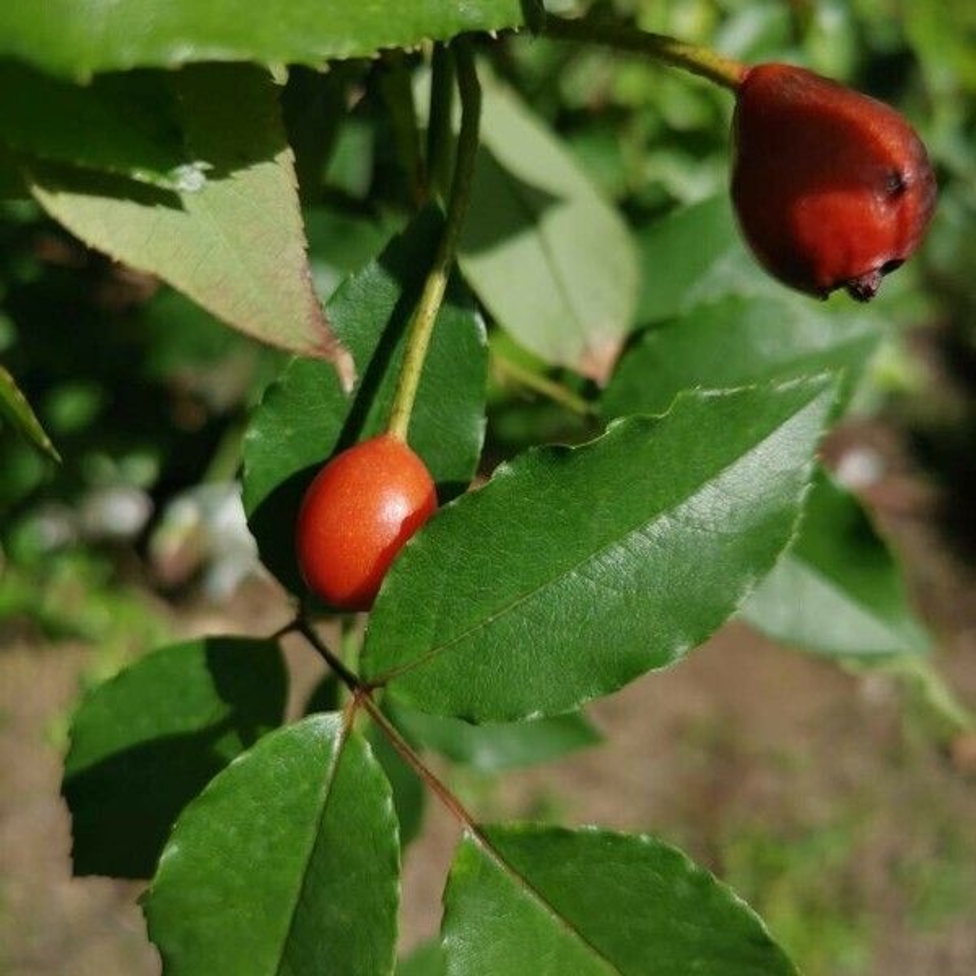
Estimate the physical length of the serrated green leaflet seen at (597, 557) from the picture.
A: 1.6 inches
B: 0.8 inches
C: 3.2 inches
A

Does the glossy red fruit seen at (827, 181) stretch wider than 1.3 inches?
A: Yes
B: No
B

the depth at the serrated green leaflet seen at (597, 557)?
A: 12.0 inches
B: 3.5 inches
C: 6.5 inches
C

